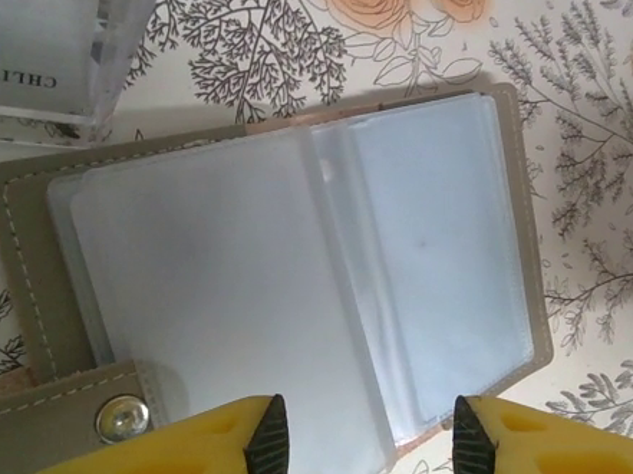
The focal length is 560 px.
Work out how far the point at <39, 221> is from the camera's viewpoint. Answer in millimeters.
121 mm

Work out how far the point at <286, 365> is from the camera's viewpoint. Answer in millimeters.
142 mm

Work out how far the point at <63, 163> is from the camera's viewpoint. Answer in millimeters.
123 mm

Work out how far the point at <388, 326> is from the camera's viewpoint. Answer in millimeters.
158 mm

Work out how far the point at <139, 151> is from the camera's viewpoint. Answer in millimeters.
132 mm

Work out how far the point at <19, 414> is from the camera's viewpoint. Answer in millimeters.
107 mm

